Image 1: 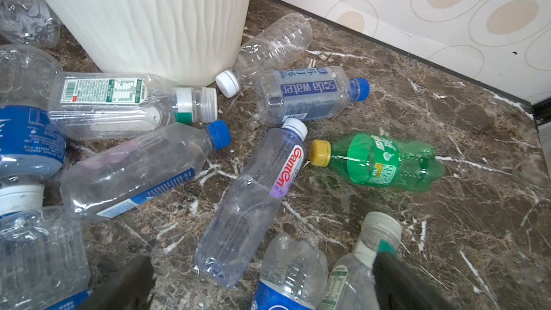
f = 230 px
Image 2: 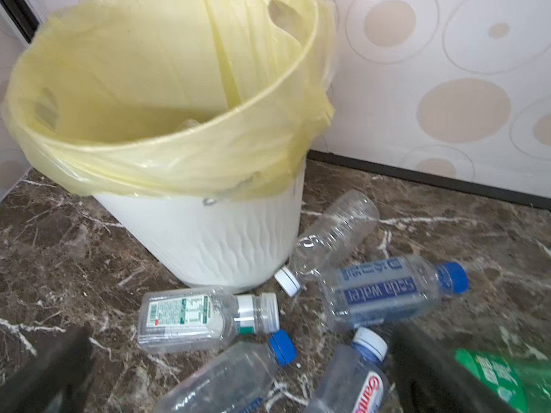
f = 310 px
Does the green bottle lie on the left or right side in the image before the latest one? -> right
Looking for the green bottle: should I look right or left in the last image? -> right
